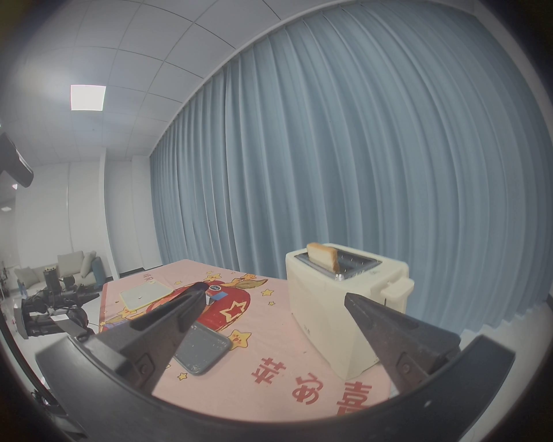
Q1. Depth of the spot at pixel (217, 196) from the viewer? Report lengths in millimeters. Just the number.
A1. 1440

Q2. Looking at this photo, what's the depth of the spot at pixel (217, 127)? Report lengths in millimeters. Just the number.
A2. 1365

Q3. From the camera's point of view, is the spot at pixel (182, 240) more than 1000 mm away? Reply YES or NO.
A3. YES

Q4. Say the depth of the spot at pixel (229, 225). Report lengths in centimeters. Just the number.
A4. 138.4

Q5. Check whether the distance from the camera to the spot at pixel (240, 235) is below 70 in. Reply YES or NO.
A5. YES

